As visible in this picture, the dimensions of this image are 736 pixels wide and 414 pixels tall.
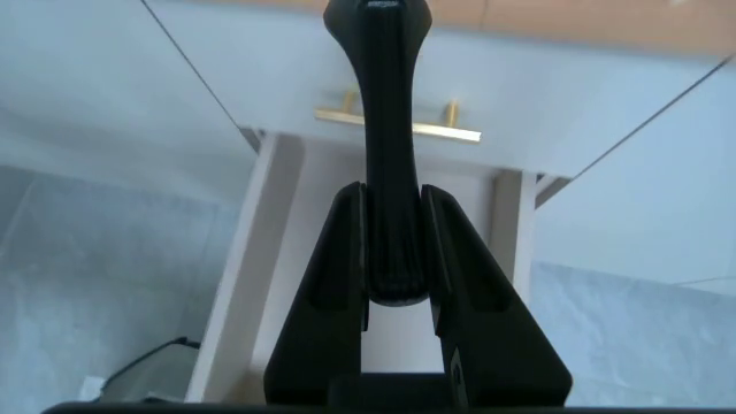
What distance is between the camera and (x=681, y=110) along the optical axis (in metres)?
0.256

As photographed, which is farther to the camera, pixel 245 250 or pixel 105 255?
pixel 105 255

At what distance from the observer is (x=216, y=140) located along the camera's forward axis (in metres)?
0.436

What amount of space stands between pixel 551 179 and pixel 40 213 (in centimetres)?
131.5

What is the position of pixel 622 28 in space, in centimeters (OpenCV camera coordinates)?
(15.6, -10.9, 22.6)

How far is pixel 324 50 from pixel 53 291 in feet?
3.840

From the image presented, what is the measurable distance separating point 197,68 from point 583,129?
0.313 meters

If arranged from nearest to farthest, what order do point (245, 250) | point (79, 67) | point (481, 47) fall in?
point (481, 47), point (79, 67), point (245, 250)

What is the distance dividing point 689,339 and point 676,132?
0.861 meters

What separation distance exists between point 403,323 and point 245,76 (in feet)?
1.281

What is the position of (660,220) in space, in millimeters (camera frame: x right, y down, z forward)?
(363, 16, 458)

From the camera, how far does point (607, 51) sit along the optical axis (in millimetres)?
223

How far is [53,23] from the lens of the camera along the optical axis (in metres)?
0.275

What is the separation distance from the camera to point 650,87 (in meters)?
0.243

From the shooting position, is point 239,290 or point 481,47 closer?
point 481,47

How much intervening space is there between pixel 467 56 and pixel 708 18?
14.5 cm

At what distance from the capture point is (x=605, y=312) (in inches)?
35.05

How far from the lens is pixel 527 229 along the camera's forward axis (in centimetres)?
44.1

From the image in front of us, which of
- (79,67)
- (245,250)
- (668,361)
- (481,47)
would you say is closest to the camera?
(481,47)

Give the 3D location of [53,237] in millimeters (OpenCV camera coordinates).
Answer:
(-887, 87, 1053)

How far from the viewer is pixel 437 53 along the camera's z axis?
0.814ft

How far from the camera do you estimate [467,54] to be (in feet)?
0.800

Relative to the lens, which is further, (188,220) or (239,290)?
(188,220)
